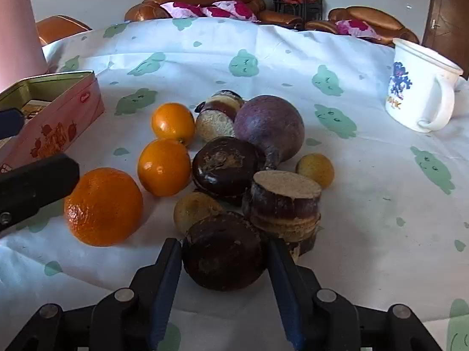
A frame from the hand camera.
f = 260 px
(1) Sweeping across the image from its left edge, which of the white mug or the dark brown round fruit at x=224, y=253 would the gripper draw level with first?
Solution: the dark brown round fruit
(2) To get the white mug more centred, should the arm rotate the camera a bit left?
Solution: no
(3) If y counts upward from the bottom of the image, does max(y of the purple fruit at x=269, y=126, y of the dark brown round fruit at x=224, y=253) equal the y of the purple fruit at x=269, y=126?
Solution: yes
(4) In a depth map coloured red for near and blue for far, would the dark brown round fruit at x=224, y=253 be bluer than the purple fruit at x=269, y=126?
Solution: no
